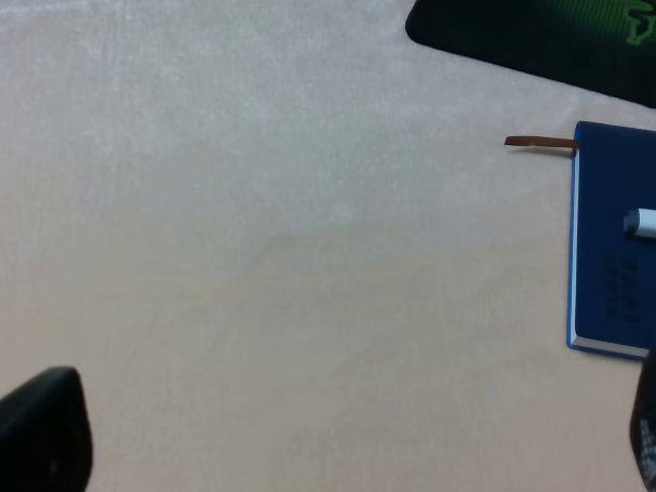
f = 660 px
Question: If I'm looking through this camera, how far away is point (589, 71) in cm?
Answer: The picture puts point (589, 71) at a depth of 45.8 cm.

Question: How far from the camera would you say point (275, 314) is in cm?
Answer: The estimated depth of point (275, 314) from the camera is 37.5 cm.

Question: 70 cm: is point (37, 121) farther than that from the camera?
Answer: nope

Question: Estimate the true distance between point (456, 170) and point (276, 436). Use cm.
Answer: distance from point (456, 170) to point (276, 436) is roughly 19.9 cm

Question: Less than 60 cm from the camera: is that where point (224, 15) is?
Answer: yep

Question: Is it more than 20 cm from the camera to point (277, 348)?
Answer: yep

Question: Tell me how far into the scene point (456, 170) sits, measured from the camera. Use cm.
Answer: The depth at point (456, 170) is 42.0 cm.

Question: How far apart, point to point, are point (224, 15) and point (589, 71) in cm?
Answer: distance from point (224, 15) to point (589, 71) is roughly 26.7 cm

